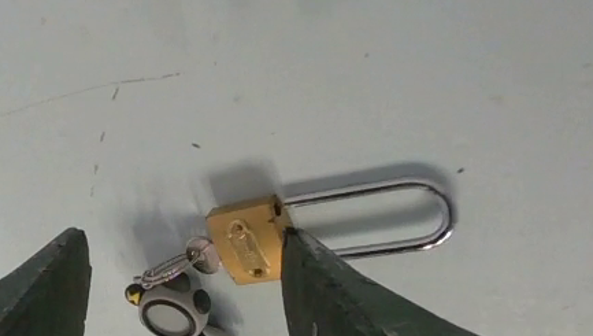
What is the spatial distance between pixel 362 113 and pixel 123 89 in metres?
0.084

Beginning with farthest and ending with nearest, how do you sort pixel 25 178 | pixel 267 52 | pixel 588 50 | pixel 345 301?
pixel 25 178, pixel 267 52, pixel 588 50, pixel 345 301

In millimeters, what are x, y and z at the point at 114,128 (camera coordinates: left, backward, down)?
(69, -214, -15)

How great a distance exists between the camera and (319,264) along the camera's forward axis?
0.385 feet

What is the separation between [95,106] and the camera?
0.698 feet

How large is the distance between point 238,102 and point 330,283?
10.2 centimetres

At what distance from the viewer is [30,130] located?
0.226m

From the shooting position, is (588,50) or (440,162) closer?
(588,50)

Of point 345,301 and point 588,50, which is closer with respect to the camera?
point 345,301

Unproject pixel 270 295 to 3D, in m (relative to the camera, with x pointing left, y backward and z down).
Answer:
(0.011, -0.226, 0.049)

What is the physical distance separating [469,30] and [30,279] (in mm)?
130

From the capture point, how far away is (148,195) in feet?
0.730

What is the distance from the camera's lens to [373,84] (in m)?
0.182

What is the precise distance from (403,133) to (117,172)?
0.354ft

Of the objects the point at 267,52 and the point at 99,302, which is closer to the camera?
the point at 267,52

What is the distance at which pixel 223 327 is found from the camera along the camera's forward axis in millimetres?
239

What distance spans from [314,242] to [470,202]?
72 mm

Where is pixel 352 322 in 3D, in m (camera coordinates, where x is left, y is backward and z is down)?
(-0.008, -0.090, 0.023)

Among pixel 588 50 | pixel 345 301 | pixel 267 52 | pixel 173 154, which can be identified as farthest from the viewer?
pixel 173 154

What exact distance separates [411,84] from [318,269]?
3.26 inches

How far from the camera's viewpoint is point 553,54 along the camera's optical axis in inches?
6.59

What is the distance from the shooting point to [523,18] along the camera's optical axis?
165 mm

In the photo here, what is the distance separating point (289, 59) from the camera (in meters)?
0.186
